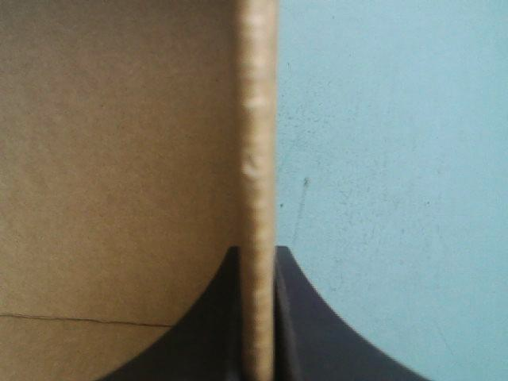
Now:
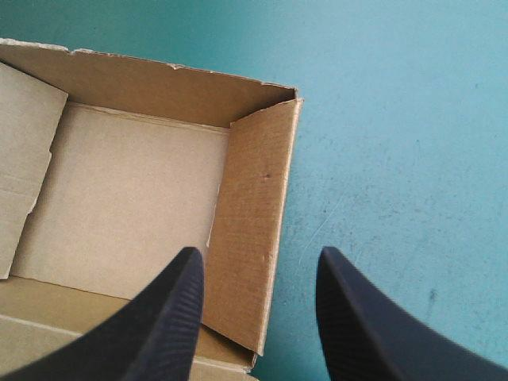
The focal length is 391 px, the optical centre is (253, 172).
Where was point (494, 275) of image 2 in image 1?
[354, 161]
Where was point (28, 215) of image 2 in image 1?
out of view
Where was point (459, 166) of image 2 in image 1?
[321, 80]
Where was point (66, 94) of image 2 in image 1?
out of view
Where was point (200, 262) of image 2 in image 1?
on the gripper
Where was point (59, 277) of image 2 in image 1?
out of view
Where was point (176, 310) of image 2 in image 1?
on the gripper
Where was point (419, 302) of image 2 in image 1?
[295, 188]
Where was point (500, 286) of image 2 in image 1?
[359, 169]
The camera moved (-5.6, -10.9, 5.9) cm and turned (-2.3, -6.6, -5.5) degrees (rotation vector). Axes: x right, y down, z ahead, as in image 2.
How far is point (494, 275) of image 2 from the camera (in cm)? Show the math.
Same point in image 1: (354, 161)
Lens distortion: small
Corrected for the turn = (354, 161) rotated by (2.3, 6.6, 5.5) degrees = (405, 157)
Disparity in y = 157 - 275 = -118 px
Pixels from centre = 157 - 172 = -15 px
Depth = (focal length * move down - pixels from centre * move ahead) / disparity = (391 * (-10.9) - (-15) * 5.9) / (-118) = (-4261.9 - (-88.5)) / (-118) = -4173.4 / (-118) = 35.4 cm
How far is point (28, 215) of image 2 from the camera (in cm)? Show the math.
Same point in image 1: out of view, so can't triangulate
Estimated depth ~ 38.2 cm
